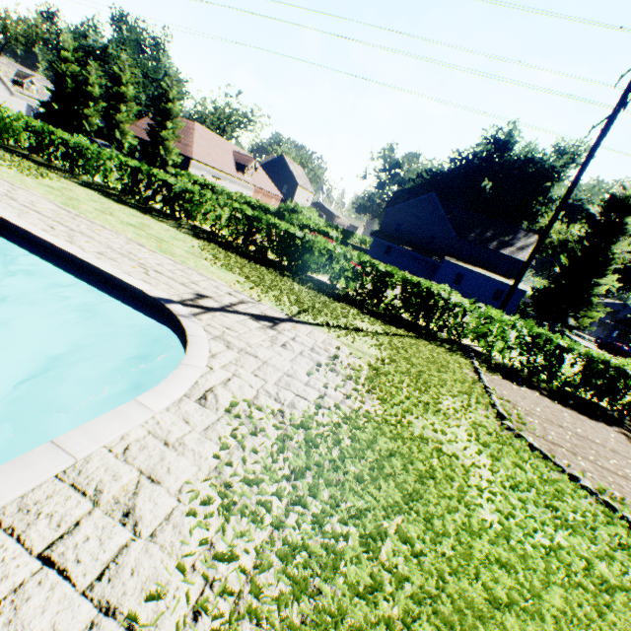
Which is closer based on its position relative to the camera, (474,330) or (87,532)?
(87,532)

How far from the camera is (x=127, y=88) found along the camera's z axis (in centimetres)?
3469

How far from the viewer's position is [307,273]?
1357 cm

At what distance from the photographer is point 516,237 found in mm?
44438

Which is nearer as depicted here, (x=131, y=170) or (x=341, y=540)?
(x=341, y=540)

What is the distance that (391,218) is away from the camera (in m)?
45.9

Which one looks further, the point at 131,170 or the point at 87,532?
the point at 131,170

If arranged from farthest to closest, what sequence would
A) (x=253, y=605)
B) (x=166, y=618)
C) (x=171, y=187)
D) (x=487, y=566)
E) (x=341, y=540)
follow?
(x=171, y=187), (x=487, y=566), (x=341, y=540), (x=253, y=605), (x=166, y=618)

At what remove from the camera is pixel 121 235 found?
9.31 meters

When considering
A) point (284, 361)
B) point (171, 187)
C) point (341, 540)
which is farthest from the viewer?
point (171, 187)

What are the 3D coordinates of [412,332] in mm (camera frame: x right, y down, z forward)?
(3468, 616, 11266)

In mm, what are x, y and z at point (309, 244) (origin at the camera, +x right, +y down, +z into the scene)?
(-261, -2912, 12852)

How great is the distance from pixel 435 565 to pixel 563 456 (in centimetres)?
518

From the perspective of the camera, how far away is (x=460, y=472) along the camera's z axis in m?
4.50

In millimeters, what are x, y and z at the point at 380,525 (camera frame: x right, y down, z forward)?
(638, 2070, 3117)

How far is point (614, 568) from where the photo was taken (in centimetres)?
379

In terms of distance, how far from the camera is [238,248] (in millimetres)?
13516

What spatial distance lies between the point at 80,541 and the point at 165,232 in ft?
37.6

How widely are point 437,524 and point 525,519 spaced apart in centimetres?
149

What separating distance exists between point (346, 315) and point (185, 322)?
5750 mm

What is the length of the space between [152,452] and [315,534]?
5.53ft

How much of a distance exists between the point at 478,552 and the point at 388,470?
3.73 feet

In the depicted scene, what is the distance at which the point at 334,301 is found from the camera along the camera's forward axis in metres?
11.5
